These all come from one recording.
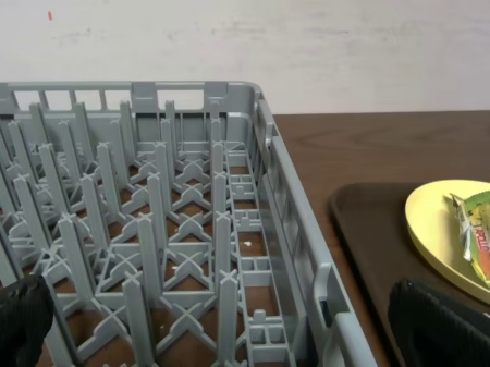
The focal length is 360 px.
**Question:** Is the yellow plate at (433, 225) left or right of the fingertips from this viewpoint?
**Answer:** right

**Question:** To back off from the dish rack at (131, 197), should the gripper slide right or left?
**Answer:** right

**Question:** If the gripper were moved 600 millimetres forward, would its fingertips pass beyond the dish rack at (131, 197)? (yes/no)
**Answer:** yes

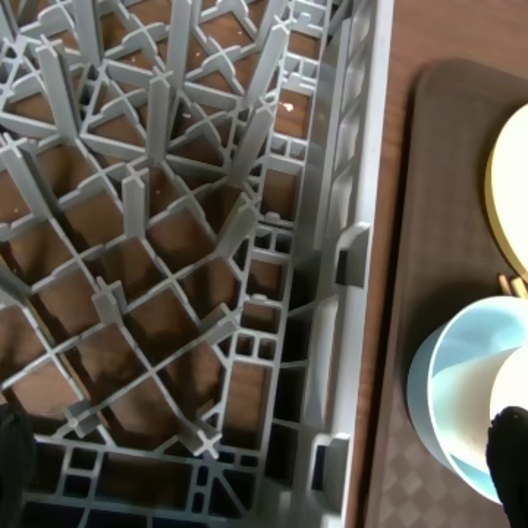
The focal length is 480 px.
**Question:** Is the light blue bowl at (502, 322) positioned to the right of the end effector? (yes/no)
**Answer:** yes

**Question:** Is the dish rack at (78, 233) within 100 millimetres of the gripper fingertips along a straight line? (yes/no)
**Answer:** no

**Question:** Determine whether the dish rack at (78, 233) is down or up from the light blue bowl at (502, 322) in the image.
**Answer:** up

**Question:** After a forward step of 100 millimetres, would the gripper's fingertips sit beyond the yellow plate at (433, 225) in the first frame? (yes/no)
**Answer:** no

